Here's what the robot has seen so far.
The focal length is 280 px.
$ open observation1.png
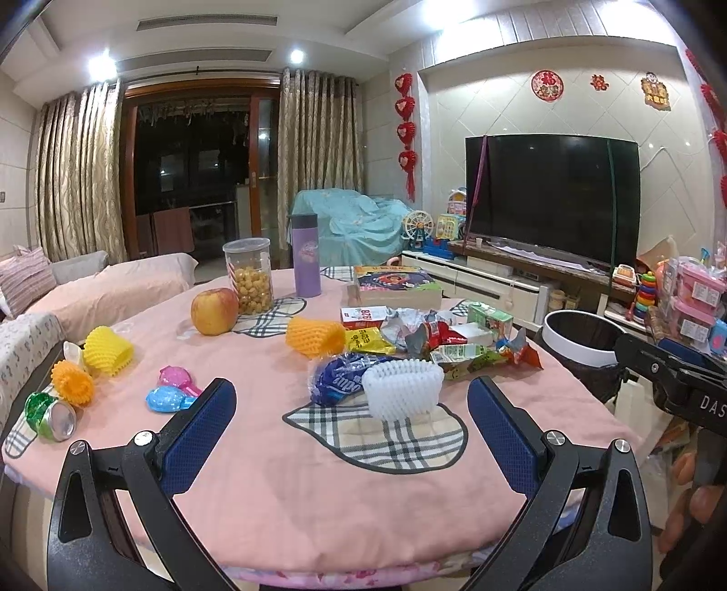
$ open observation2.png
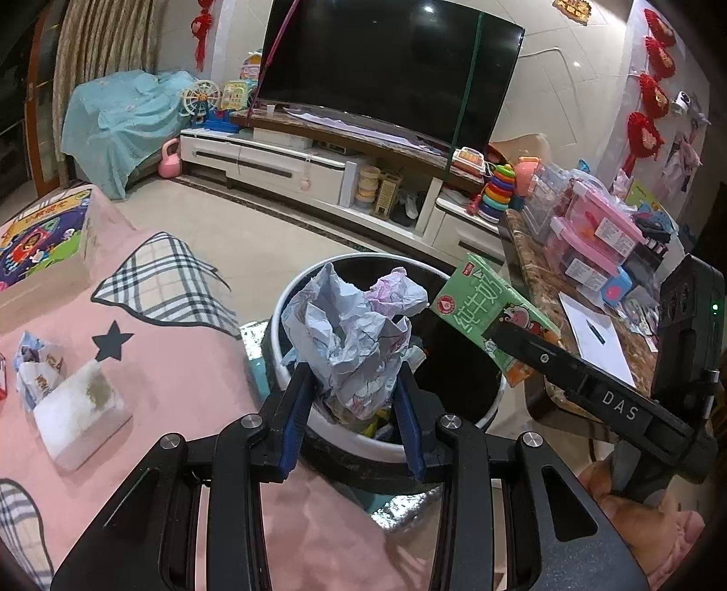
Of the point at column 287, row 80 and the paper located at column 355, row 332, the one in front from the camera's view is the paper located at column 355, row 332.
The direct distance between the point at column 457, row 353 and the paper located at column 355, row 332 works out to 0.202 m.
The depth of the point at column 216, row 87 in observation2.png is 1.199 m.
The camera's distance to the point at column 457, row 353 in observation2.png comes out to 0.274 m.
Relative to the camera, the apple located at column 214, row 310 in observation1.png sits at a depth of 0.439 m.
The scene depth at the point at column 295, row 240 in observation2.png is 1.174 m.
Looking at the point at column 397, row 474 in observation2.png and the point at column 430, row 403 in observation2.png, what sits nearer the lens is the point at column 430, row 403 in observation2.png.
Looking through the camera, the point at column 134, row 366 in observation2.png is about 0.169 m away.
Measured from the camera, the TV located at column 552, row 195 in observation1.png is 1.198 m away.
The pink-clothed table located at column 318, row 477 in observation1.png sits 0.207 m from the camera.
